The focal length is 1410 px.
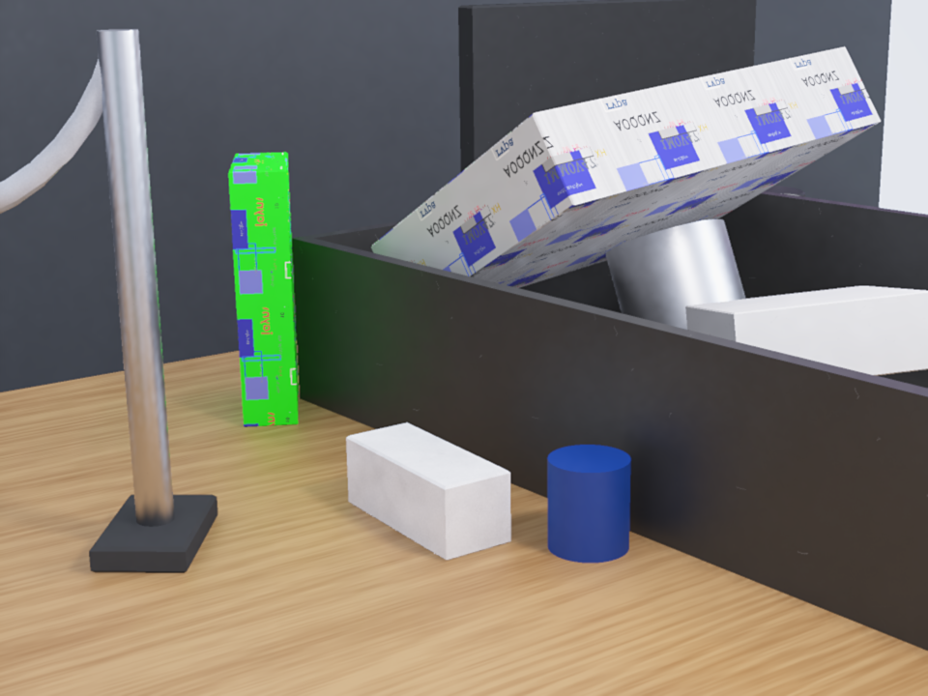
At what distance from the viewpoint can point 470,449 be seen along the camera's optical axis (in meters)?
0.887

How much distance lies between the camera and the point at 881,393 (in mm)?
641

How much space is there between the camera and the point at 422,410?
0.919 metres

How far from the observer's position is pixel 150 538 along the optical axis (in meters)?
0.749

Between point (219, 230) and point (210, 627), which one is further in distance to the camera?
point (219, 230)

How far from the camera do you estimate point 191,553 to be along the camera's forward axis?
75.0cm

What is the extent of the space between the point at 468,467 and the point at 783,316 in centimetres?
23.9

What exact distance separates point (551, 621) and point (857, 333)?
320 millimetres

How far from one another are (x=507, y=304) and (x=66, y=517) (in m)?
0.286

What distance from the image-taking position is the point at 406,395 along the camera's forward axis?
3.052 ft

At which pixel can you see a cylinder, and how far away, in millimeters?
[588,503], 737 millimeters

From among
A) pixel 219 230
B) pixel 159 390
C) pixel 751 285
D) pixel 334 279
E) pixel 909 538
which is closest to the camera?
pixel 909 538

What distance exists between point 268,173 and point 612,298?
39.0 cm

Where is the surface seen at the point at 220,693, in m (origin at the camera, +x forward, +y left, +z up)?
(0.619, 0.107, -0.152)

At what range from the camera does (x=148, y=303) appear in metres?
0.735

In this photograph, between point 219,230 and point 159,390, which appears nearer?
point 159,390

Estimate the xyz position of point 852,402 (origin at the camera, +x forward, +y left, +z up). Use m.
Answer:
(0.654, -0.180, -0.025)

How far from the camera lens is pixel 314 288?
993mm
